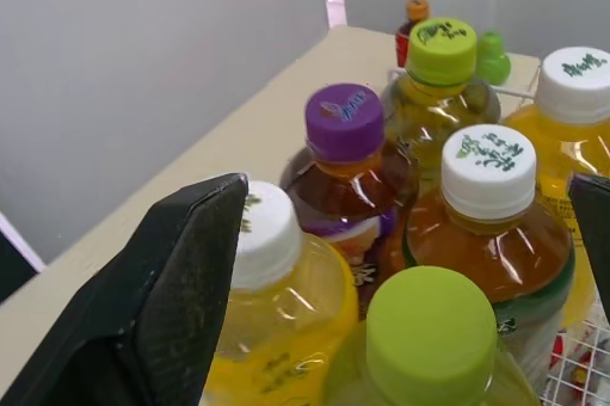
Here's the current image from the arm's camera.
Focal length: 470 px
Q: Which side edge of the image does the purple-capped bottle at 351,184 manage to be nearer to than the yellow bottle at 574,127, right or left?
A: left
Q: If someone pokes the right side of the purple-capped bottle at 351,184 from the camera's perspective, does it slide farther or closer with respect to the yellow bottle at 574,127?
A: farther
